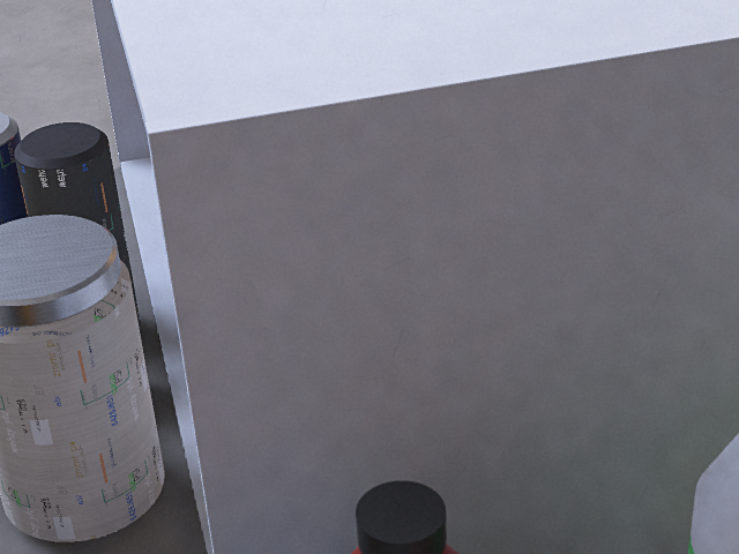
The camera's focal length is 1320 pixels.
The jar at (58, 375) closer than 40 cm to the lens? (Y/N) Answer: N.
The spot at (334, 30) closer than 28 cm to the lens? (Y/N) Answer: N.
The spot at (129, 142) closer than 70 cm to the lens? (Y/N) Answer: N.
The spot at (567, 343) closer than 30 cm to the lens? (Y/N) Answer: N.
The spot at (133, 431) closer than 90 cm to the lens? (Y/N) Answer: Y.
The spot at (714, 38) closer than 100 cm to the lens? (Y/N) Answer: Y.
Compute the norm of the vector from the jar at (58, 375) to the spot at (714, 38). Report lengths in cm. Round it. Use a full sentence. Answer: The 3D distance between the jar at (58, 375) and the spot at (714, 38) comes to 32 cm.
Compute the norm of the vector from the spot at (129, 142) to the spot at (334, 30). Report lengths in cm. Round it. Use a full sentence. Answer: The vector from the spot at (129, 142) to the spot at (334, 30) has a length of 50 cm.
